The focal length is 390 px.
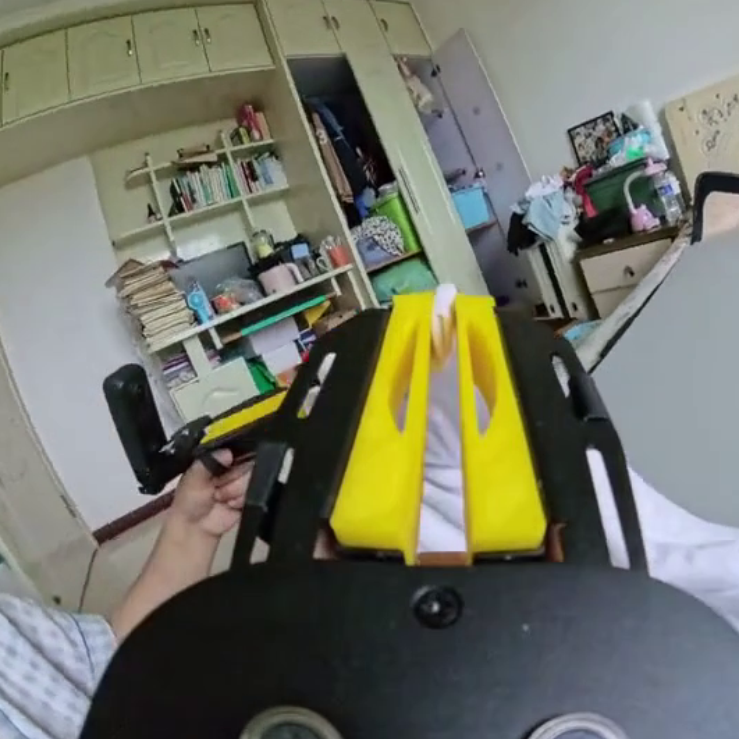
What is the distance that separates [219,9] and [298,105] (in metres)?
1.163

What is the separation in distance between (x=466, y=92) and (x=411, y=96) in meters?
0.544

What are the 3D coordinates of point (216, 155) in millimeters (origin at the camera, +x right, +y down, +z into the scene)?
(-1343, -1696, 2836)

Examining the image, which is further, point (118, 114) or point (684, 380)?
point (118, 114)

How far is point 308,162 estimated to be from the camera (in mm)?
2773

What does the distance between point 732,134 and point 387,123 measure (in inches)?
105.05

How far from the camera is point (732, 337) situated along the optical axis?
1.874 feet

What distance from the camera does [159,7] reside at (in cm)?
195.7

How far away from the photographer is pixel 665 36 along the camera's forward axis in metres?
1.448

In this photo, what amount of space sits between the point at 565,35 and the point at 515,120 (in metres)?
0.890

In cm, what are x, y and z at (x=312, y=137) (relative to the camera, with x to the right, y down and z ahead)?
(-49.8, -173.7, 264.9)

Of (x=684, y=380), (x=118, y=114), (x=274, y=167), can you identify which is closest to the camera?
(x=684, y=380)

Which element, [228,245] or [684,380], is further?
[228,245]

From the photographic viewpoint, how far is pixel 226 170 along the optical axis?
9.568ft

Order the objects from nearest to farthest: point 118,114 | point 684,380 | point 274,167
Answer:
1. point 684,380
2. point 118,114
3. point 274,167

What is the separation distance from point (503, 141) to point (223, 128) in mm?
2567

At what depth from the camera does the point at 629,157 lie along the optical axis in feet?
5.980

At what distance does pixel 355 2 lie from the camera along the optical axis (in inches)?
102.51

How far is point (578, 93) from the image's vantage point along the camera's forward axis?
221.6 centimetres

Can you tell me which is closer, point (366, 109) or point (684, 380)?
point (684, 380)

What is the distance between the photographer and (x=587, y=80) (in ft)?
6.866

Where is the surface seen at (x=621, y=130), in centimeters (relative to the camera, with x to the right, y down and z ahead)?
(176.1, -167.6, 203.3)

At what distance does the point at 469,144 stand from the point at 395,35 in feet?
4.356
